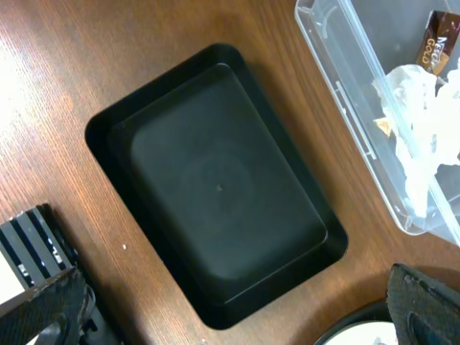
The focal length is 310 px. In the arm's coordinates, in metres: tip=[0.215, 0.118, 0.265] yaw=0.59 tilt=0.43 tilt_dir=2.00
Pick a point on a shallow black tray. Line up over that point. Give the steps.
Shallow black tray: pixel (191, 144)
Going straight down, the gripper lands at: (222, 194)
Error right in the picture ≈ -0.037 m
Error up in the picture ≈ 0.058 m
Picture right, in the arm's axes = (cos(yaw), sin(yaw)) = (cos(0.59), sin(0.59)) = (0.831, 0.556)
Picture up, in the arm's axes = (-sin(yaw), cos(yaw)) = (-0.556, 0.831)
Move = error right × picture right + error up × picture up = -0.037 × (0.831, 0.556) + 0.058 × (-0.556, 0.831) = (-0.063, 0.028) m
Target = tip + move = (0.215, 0.118) + (-0.063, 0.028) = (0.152, 0.146) m
Length of the move = √((-0.063)² + 0.028²) = 0.069 m
Lined up to begin with (within 0.02 m)? 0.069 ≥ 0.02, so no
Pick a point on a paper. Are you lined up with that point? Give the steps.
Paper: pixel (437, 114)
Going straight down, the gripper lands at: (222, 194)
Error right in the picture ≈ 0.234 m
Error up in the picture ≈ 0.092 m
Picture right, in the arm's axes = (cos(yaw), sin(yaw)) = (cos(0.59), sin(0.59)) = (0.831, 0.556)
Picture up, in the arm's axes = (-sin(yaw), cos(yaw)) = (-0.556, 0.831)
Move = error right × picture right + error up × picture up = 0.234 × (0.831, 0.556) + 0.092 × (-0.556, 0.831) = (0.143, 0.207) m
Target = tip + move = (0.215, 0.118) + (0.143, 0.207) = (0.358, 0.325) m
Length of the move = √(0.143² + 0.207²) = 0.252 m
Lined up (within 0.02 m)? 0.252 ≥ 0.02, so no
